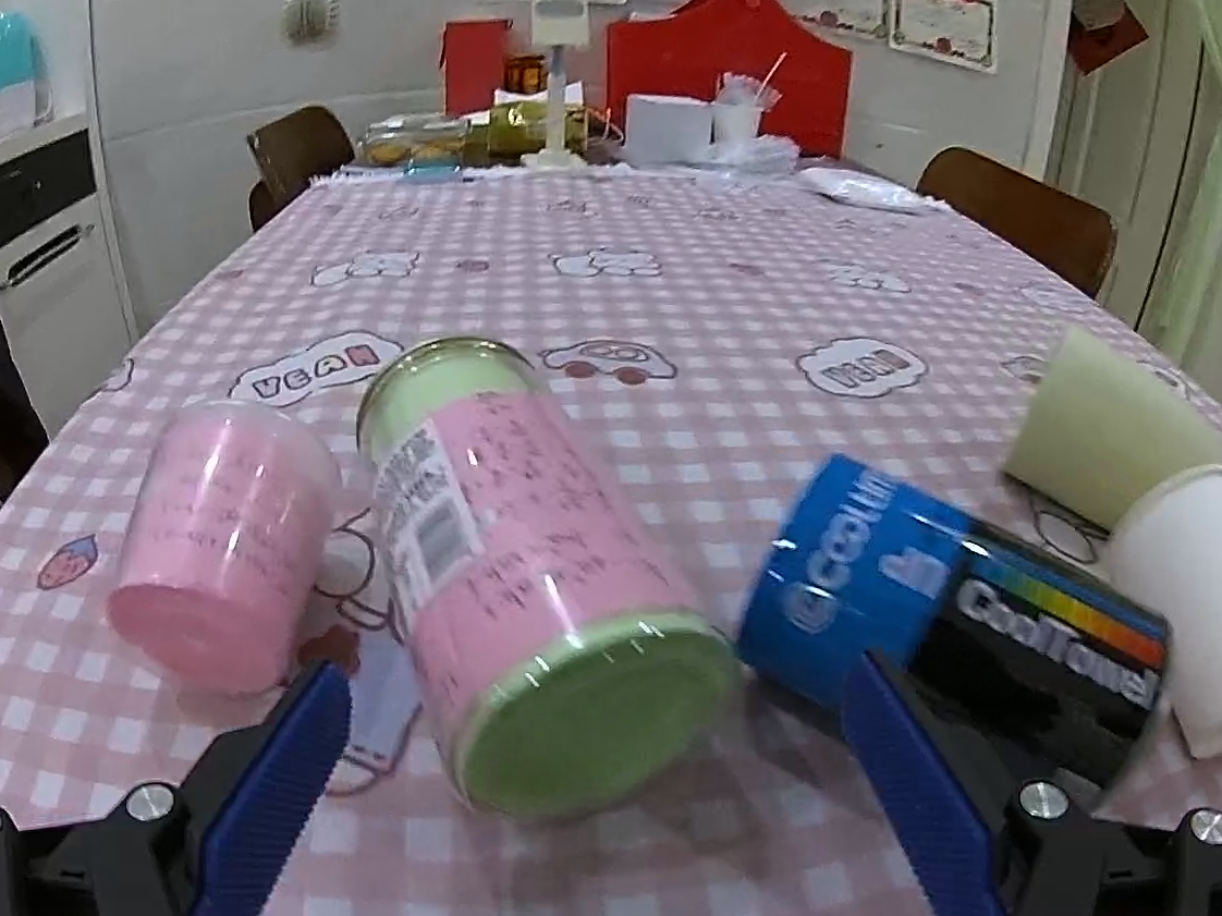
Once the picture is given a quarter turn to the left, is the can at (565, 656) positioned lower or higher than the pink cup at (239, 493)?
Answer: higher
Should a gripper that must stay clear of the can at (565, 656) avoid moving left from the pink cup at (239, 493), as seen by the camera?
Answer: no
